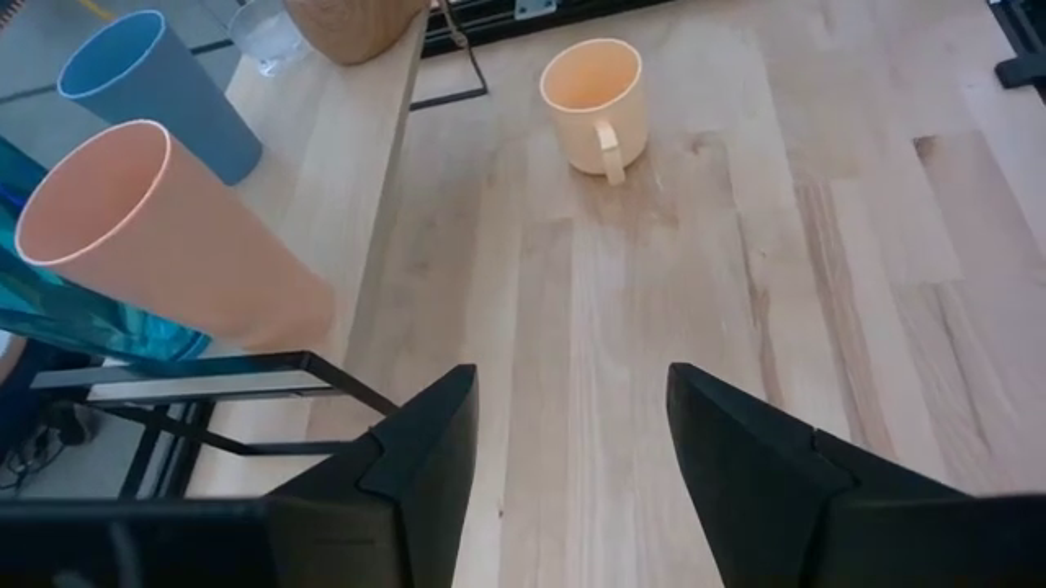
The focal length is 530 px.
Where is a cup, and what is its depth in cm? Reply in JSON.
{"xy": [590, 79], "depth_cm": 48.0}
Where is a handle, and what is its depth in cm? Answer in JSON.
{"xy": [608, 138], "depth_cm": 41.7}
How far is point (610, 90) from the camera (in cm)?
48.4
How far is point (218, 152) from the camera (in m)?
0.394
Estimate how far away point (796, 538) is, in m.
0.065
